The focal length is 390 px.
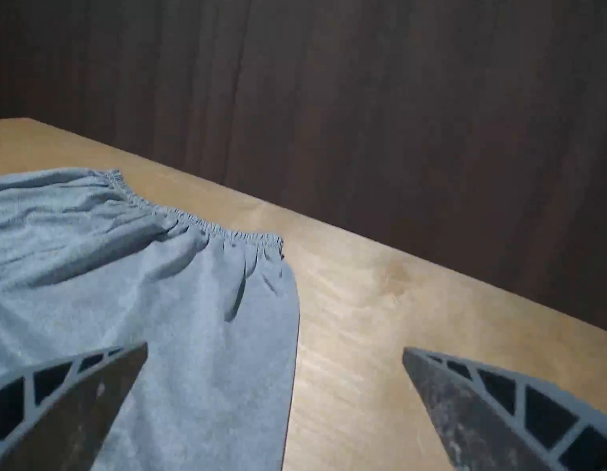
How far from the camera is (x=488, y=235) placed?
1.011m

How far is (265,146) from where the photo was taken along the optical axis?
4.072ft

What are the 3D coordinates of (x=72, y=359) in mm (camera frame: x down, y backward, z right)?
(28, -81, -52)

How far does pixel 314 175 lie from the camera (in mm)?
1196

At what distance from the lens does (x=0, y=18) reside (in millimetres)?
1779

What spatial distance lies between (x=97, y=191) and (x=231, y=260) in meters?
0.188

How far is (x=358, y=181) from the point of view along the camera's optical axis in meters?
1.143

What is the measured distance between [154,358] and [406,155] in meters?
0.966

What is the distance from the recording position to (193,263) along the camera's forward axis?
1.068 ft

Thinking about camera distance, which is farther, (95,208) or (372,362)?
(95,208)

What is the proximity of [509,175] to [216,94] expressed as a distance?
35.82 inches

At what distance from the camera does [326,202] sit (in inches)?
47.40

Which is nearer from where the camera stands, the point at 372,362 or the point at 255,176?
the point at 372,362

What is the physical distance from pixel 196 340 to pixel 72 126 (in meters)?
1.834

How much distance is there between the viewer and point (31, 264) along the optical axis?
271mm

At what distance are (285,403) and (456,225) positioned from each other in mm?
947

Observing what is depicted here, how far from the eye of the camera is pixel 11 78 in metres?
1.841

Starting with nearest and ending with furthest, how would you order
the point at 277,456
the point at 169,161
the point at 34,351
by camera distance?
the point at 277,456, the point at 34,351, the point at 169,161

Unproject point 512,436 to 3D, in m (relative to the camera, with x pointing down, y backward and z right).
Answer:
(0.036, -0.066, 0.038)

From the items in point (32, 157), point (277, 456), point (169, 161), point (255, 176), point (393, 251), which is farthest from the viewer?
point (169, 161)

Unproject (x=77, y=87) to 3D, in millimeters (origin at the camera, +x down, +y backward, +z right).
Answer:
(-664, -1588, -999)

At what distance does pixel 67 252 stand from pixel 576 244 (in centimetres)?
104.3

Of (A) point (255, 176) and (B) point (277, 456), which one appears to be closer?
(B) point (277, 456)
